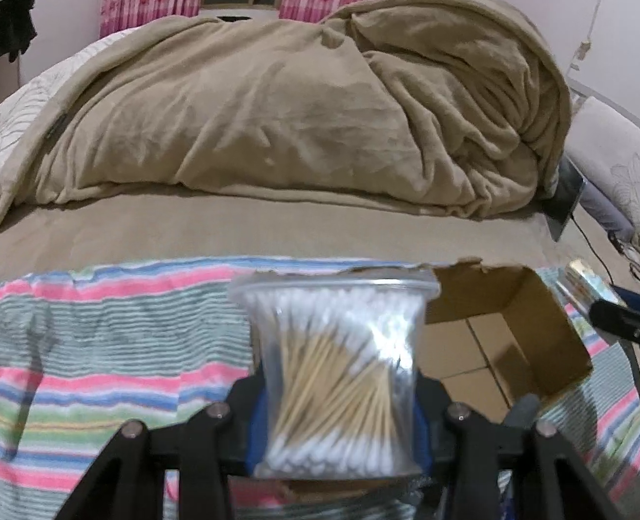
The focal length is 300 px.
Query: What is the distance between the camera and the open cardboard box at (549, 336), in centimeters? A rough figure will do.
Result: 21 cm.
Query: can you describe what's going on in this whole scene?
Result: a black gripper is holding up a clear plastic bag of cotton swabs over a bed. under it there's a colorful striped cloth with an open cardboard box on it, and a big beige blanket is bunched up further back. pink curtains show at the top of the view.
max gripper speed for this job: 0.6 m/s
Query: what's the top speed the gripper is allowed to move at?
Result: 0.6 m/s
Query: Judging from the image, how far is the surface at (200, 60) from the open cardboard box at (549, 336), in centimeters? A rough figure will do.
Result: 57 cm.
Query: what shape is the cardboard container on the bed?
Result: it's a rectangular box with an open top.
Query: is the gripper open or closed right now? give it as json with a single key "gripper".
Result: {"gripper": "closed"}
